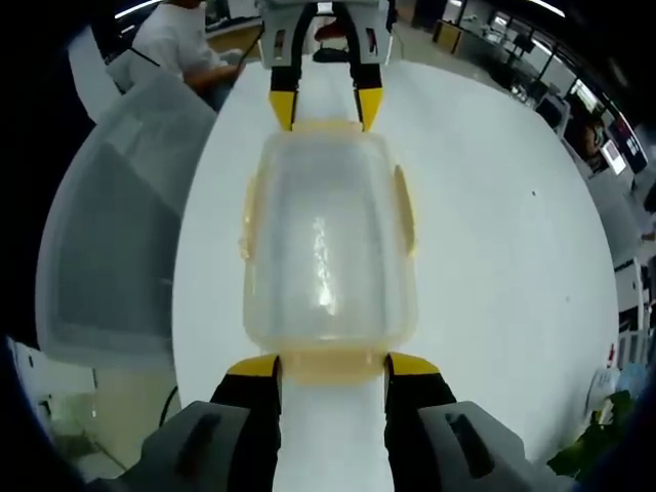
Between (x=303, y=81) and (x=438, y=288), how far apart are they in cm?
45.1

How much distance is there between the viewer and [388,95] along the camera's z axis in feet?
1.096

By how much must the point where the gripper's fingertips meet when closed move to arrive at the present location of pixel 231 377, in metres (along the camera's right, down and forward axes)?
(-0.056, 0.000, -0.050)

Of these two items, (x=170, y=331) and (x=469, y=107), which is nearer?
(x=170, y=331)

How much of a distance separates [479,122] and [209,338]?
615 mm

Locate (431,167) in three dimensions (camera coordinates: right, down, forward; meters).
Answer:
(0.143, -0.124, 0.271)

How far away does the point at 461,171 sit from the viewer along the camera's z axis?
27.4 centimetres

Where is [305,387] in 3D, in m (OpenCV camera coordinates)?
(-0.025, 0.131, 0.182)

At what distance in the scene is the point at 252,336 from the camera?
195 mm

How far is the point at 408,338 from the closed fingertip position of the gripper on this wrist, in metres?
0.099

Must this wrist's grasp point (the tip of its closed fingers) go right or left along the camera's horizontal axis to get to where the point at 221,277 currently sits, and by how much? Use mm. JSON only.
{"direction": "left", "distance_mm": 130}

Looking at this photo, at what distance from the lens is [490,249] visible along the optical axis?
234 mm

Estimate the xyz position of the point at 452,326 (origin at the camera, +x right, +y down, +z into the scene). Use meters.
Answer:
(0.133, 0.080, 0.203)

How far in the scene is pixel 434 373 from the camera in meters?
0.079

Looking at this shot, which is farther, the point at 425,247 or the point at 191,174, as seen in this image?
the point at 191,174

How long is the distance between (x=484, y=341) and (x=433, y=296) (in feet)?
0.309

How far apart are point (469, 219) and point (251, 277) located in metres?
0.275

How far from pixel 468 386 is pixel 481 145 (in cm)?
40.4

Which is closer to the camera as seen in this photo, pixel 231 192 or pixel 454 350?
pixel 454 350

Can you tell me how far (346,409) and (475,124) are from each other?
543 millimetres

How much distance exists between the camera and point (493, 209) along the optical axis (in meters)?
0.255

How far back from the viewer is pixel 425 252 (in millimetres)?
230

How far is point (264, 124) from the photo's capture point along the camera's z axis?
0.293 m

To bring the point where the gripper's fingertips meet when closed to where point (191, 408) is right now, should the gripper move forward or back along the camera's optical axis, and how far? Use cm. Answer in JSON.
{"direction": "back", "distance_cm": 7.9}

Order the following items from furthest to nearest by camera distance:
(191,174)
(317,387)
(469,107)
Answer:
1. (469,107)
2. (191,174)
3. (317,387)

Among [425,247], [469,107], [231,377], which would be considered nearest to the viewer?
[231,377]

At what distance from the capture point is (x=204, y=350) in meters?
0.188
